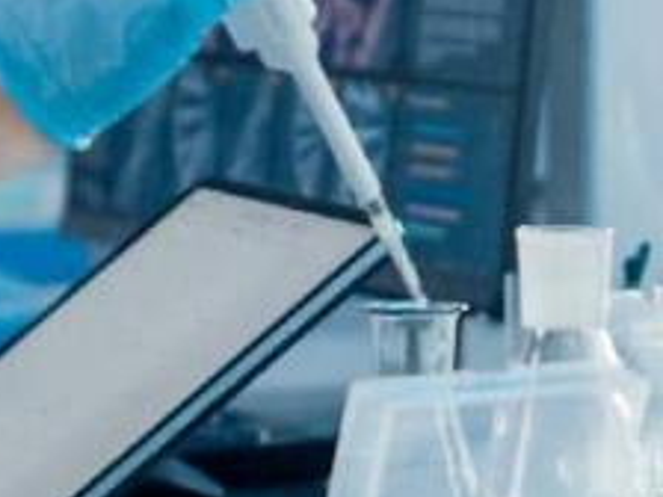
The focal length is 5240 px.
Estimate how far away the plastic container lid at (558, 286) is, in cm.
187.6
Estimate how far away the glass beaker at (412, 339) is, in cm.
193.0
